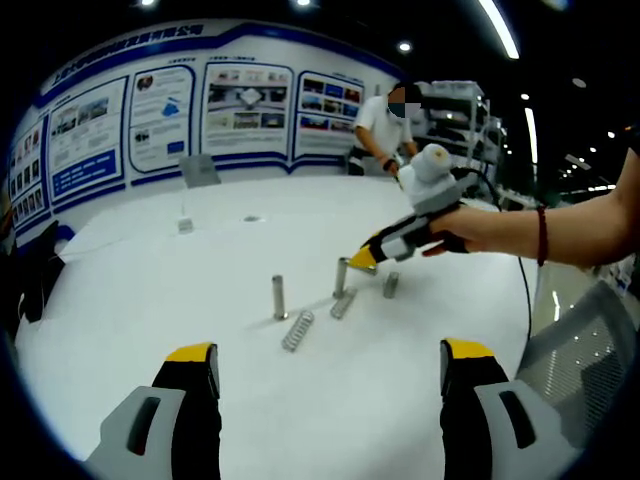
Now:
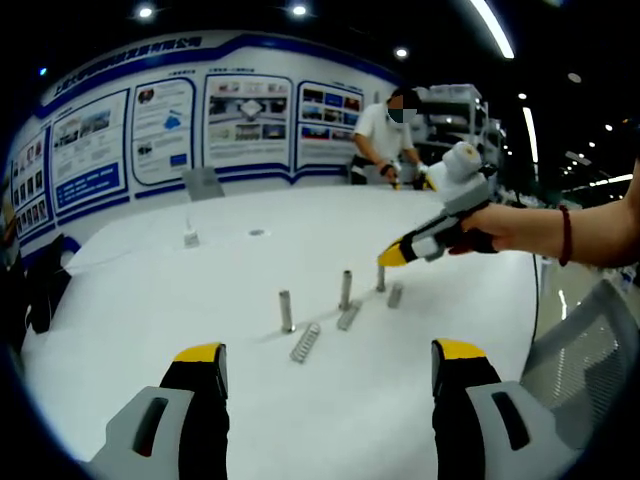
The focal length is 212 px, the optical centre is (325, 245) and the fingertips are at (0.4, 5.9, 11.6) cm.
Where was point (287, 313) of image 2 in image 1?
[280, 299]
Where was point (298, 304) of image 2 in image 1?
[291, 290]
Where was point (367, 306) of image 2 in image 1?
[362, 295]
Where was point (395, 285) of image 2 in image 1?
[391, 274]
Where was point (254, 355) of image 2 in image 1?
[246, 343]
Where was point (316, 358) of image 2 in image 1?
[309, 347]
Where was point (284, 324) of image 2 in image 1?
[276, 311]
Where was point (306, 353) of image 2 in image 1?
[299, 341]
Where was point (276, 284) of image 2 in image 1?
[269, 269]
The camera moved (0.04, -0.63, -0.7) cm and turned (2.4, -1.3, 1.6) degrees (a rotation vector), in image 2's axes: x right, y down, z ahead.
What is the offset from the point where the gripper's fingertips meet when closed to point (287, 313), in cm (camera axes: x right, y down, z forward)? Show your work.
Match in image 1: (280, 299)
Lens distortion: small
With the camera's turn undone = (280, 299) rotated by (-2.4, 1.3, -1.6) degrees = (286, 309)
Shift in y = 309 − 313 = -4 px, too small to triangulate
Depth by eye ≈ 22.8 cm
Right of the camera ≈ -4.3 cm
Down from the camera ≈ 7.7 cm
From the fingertips = (right, down, depth) − fingertips = (-4.3, 7.7, 22.8) − (0.4, 5.9, 11.6) = (-4.7, 1.8, 11.2) cm
If I closed now, would that point be between the fingertips? no
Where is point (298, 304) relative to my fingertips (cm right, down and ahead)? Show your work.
Match in image 1: (291, 290)
Lens distortion: small
With the camera's turn undone = (291, 290) rotated by (-2.4, 1.3, -1.6) degrees = (297, 300)
Shift in y = 300 − 304 = -4 px, too small to triangulate
Depth by eye ≈ 29.2 cm
Right of the camera ≈ -3.8 cm
Down from the camera ≈ 8.4 cm
From the fingertips = (right, down, depth) − fingertips = (-3.8, 8.4, 29.2) − (0.4, 5.9, 11.6) = (-4.2, 2.5, 17.6) cm
If I closed now, would that point be between the fingertips? no
